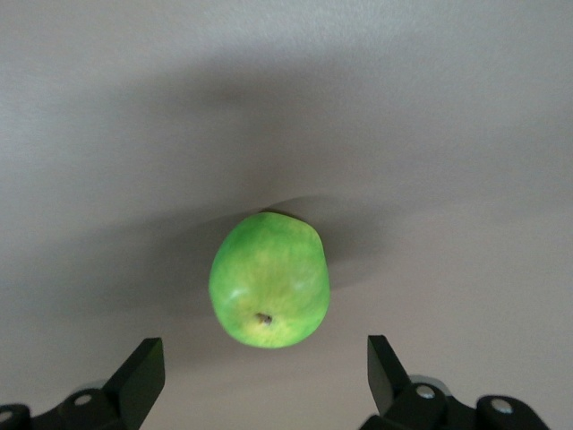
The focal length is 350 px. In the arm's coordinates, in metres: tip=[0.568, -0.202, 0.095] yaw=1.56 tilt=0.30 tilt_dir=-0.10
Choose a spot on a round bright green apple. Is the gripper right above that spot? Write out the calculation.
Round bright green apple: at (269, 290)
Where the gripper would land: (270, 294)
Error right in the picture ≈ -0.001 m
Error up in the picture ≈ 0.002 m
Picture right, in the arm's axes = (cos(yaw), sin(yaw)) = (cos(1.56), sin(1.56)) = (0.011, 1.000)
Picture up, in the arm's axes = (-sin(yaw), cos(yaw)) = (-1.000, 0.011)
Move = error right · picture right + error up · picture up = -0.001 · (0.011, 1.000) + 0.002 · (-1.000, 0.011) = (-0.002, -0.001) m
Target = tip + move = (0.568, -0.202) + (-0.002, -0.001) = (0.566, -0.203) m
Distance to move = √((-0.002)² + (-0.001)²) = 0.002 m
Lined up (within 0.02 m)? 0.002 < 0.02, so yes
